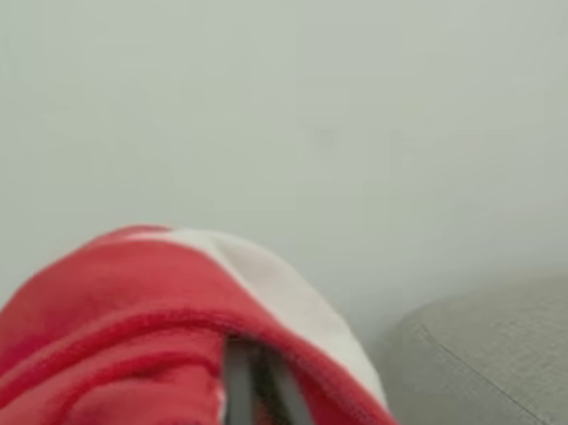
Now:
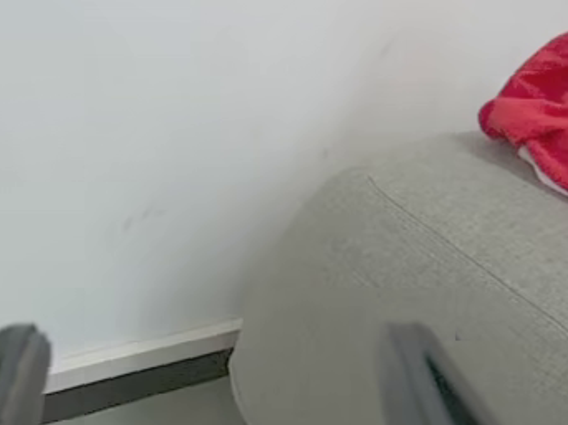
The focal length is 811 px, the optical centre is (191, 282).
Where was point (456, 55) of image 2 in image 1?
[512, 211]
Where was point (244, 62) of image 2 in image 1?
[315, 229]
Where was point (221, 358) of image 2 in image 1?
out of view
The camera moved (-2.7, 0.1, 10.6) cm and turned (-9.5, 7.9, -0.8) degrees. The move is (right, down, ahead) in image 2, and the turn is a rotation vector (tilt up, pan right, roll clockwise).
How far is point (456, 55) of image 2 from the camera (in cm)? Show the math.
Match in image 1: (512, 211)
Lens distortion: small
Without the rotation = (512, 211) rotated by (9.5, -7.9, 0.8) degrees = (397, 82)
Disparity in x = 397 - 456 = -59 px
Pixels from centre = 397 - 191 = 206 px
Depth = (focal length × move right - pixels from centre × move ahead) / disparity = (811 × (-2.7) - 206 × 10.6) / (-59) = (-2189.7 - 2183.6) / (-59) = -4373.3 / (-59) = 74.1 cm
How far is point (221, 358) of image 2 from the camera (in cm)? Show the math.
Match in image 1: out of view, so can't triangulate
Estimated depth ≈ 81.7 cm
